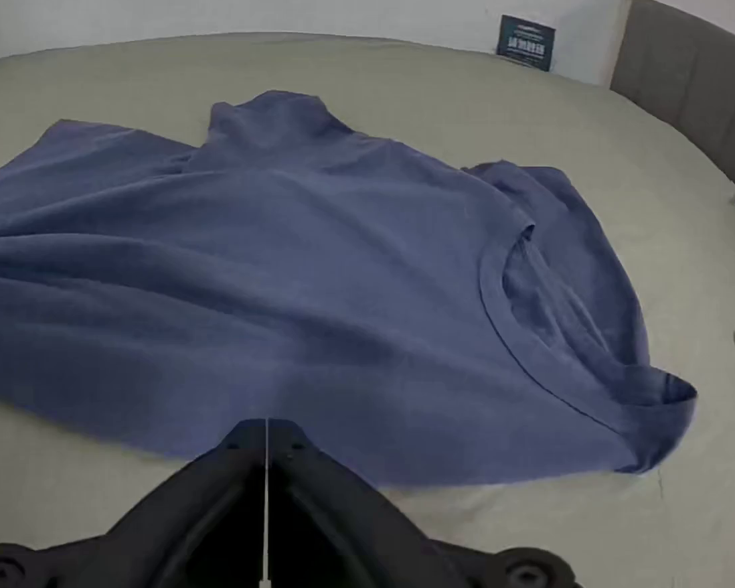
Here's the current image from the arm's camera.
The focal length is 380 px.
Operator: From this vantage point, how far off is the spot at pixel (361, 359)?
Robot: roughly 21.7 cm
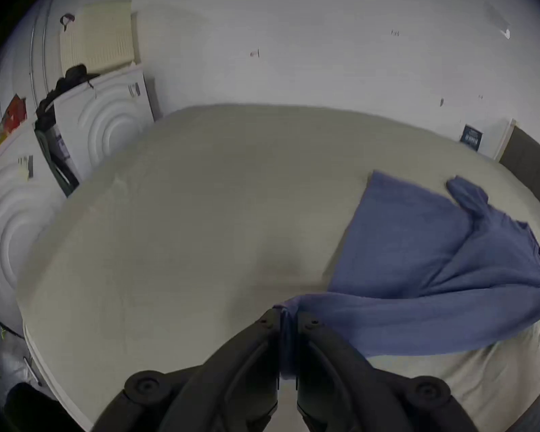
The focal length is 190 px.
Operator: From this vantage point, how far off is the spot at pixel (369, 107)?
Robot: roughly 78.4 cm
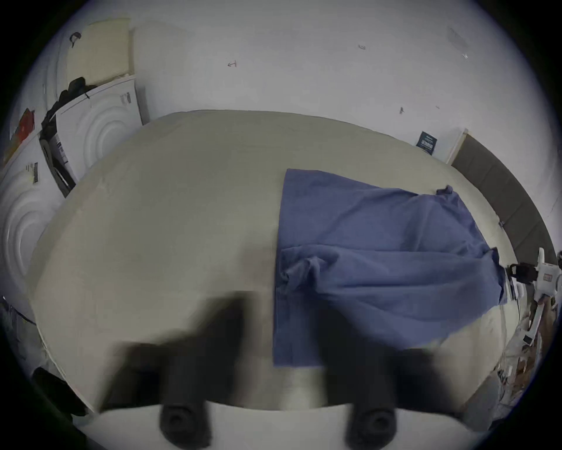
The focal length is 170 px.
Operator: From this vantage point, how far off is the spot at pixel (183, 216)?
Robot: roughly 22.5 cm
